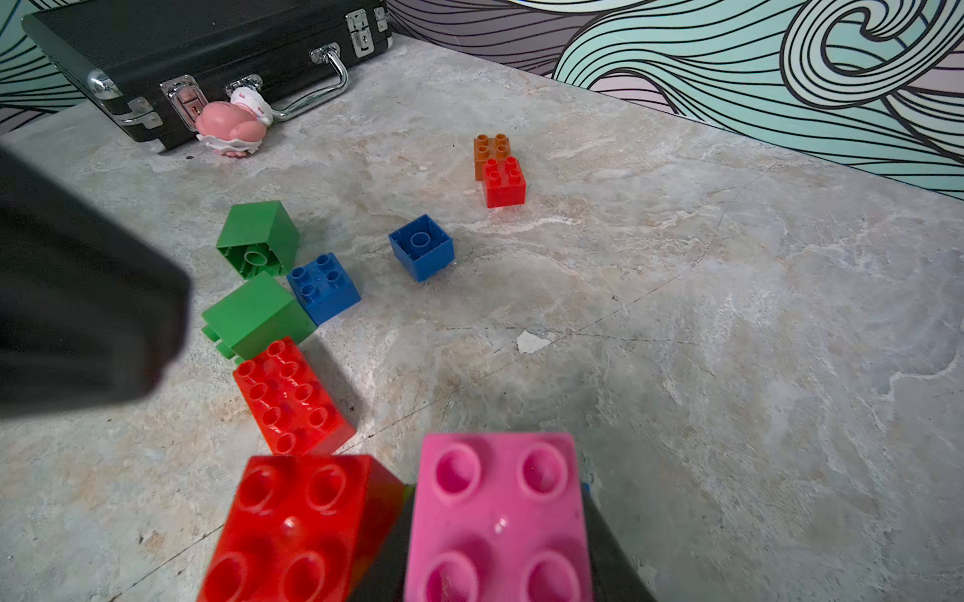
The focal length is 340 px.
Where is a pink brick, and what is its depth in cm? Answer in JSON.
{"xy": [498, 515], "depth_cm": 6.1}
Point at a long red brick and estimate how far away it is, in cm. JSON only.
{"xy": [288, 396], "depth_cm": 17.5}
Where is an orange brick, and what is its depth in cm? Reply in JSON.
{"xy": [491, 148], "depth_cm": 30.1}
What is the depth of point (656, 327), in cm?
22.0
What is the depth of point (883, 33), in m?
0.292
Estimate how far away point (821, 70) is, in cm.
32.4
